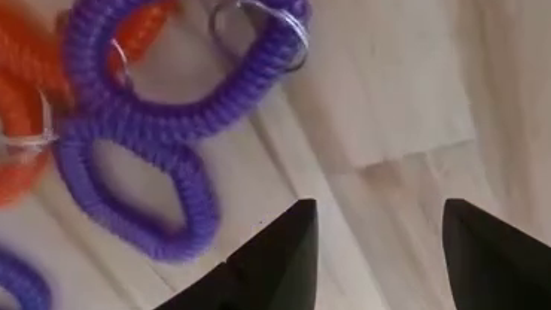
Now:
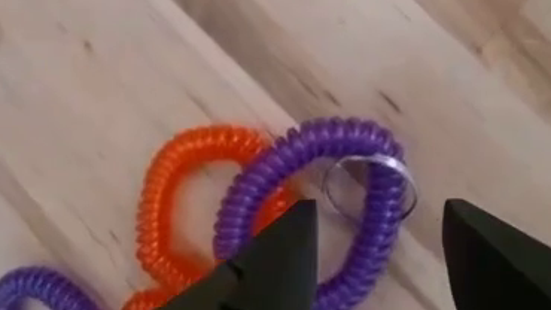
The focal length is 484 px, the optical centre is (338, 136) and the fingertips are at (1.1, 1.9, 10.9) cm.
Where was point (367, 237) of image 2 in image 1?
[240, 83]
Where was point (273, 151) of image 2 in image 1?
out of view
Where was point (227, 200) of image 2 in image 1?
out of view
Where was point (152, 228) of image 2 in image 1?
out of view
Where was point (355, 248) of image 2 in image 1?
[224, 86]
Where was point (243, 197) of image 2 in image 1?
out of view
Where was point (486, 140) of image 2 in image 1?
[393, 36]
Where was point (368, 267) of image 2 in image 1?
[230, 109]
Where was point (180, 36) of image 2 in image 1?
out of view
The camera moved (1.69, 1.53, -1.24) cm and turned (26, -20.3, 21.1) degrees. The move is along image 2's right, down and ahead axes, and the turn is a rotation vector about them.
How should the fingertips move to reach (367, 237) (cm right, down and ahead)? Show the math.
In image 1: (240, 83)
Lens distortion: small
Corrected for the turn = (240, 83) rotated by (-26, 20.3, -21.1) degrees = (442, 315)
Shift in y = 315 - 237 = 78 px
Pixels from centre = 315 - 136 = 179 px
Depth = (focal length · move down - pixels from centre · move ahead) / shift = (484 · 1.53 - 179 · (-1.24)) / 78 = (740.52 - (-221.96)) / 78 = 962.48 / 78 = 12.3 cm
Right of the camera = (x - centre x) · depth / focal length = (367 - 338) · 12.3 / 484 = 0.7 cm
Down from the camera = (y - centre y) · depth / focal length = (237 - 136) · 12.3 / 484 = 2.6 cm
Offset = (right, down, depth) - fingertips = (0.7, 2.6, 12.3) - (1.1, 1.9, 10.9) = (-0.4, 0.7, 1.4) cm
Between the fingers? maybe
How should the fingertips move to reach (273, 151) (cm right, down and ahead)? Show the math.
In image 1: out of view, so can't triangulate
Depth by eye ≈ 12.5 cm
Right of the camera = (x - centre x) · depth / focal length = (273 - 338) · 12.5 / 484 = -1.7 cm
Down from the camera = (y - centre y) · depth / focal length = (151 - 136) · 12.5 / 484 = 0.4 cm
Offset = (right, down, depth) - fingertips = (-1.7, 0.4, 12.5) - (1.1, 1.9, 10.9) = (-2.8, -1.5, 1.6) cm
Between the fingers? no
